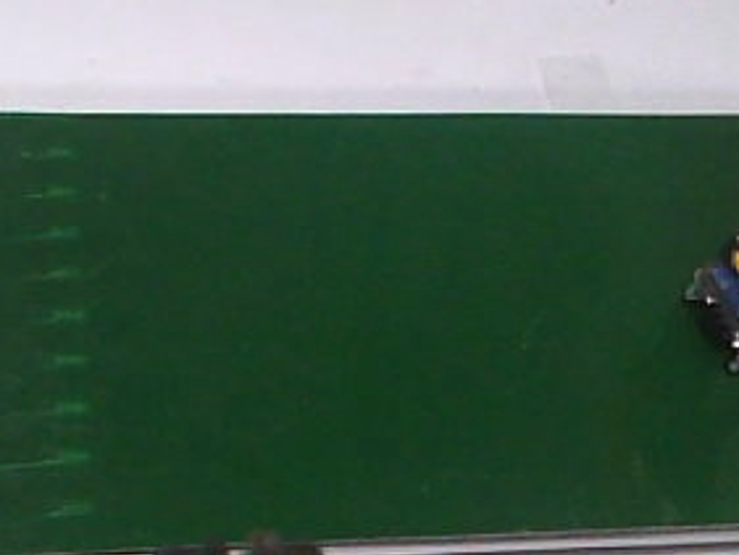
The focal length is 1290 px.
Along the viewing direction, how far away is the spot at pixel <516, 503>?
353 mm
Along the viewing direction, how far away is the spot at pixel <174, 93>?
498 mm
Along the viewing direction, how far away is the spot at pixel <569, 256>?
405 mm
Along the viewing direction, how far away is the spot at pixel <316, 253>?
387 mm
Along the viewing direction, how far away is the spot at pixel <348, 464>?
350 mm
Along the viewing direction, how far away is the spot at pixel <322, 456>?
349 mm
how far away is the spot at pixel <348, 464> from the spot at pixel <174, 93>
205 mm
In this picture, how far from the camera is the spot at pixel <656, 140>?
439 mm
